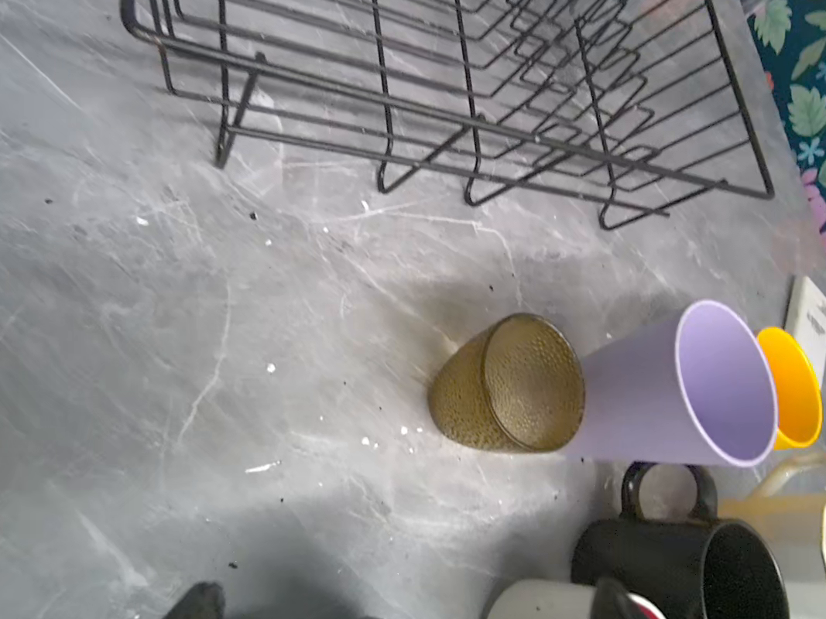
Q: To bring the cup at (680,382) to the rack at (359,8), is the motion to the right or to the left in the image?
A: left
Q: If the gripper travels 9 cm the way it's pointing, do its fingertips stop short of the point level with the cup at (680,382)?
A: Yes.
Q: On the screen, to get to the rack at (359,8), which vertical direction does the cup at (680,382) need to take?
A: up
Q: The rack at (359,8) is the goal; which way does the cup at (680,382) move relative to the camera: farther or closer?
A: farther
